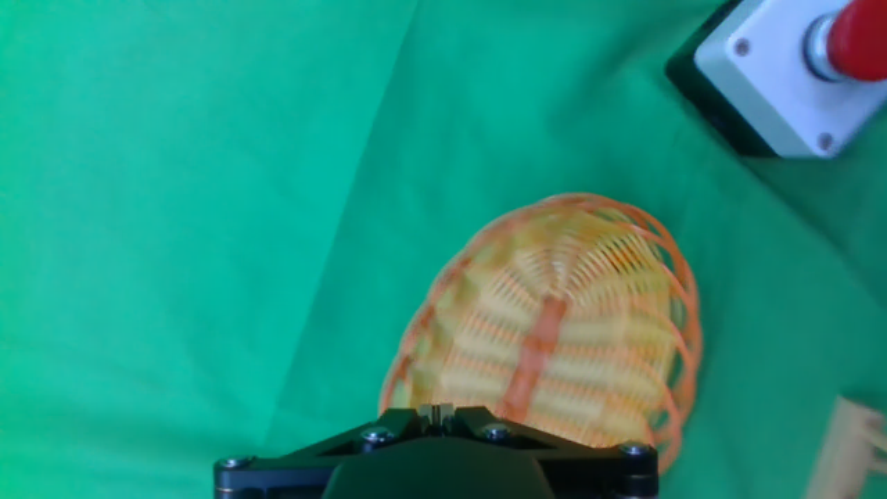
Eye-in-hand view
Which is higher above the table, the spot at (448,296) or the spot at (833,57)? the spot at (833,57)
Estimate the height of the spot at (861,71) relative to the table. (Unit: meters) 0.092 metres
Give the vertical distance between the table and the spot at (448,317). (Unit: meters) 0.020 metres
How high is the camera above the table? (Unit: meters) 0.334 metres
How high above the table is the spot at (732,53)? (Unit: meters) 0.064 metres
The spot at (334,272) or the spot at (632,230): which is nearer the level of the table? the spot at (334,272)
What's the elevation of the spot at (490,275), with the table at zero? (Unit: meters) 0.016 metres
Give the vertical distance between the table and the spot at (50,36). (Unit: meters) 0.000 metres
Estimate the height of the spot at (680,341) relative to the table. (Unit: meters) 0.032 metres
